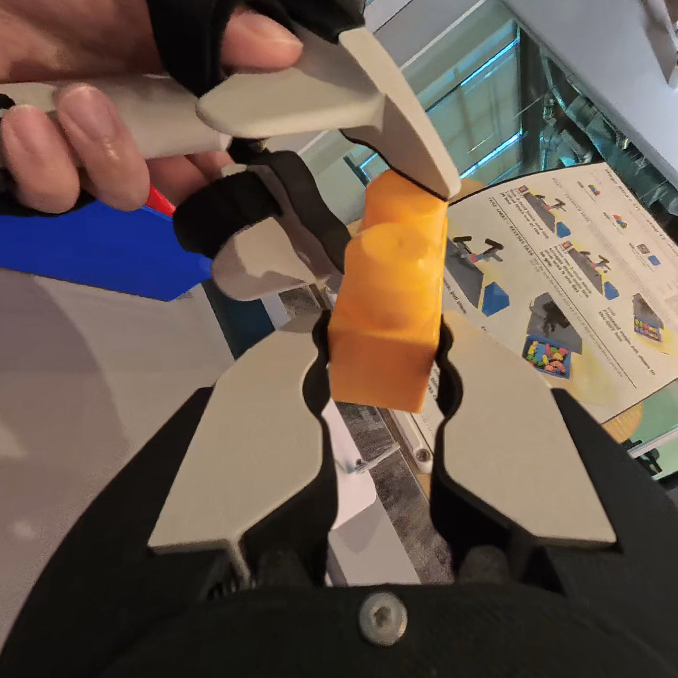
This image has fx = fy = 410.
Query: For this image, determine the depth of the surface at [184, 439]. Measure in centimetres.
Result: About 8.5 cm.
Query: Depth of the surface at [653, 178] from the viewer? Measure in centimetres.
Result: About 290.8 cm.
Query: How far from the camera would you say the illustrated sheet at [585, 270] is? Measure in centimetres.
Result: About 41.7 cm.
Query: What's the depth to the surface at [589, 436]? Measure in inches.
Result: About 3.0 in.
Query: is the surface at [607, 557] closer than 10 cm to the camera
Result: Yes.
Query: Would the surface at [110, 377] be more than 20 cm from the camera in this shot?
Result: Yes.
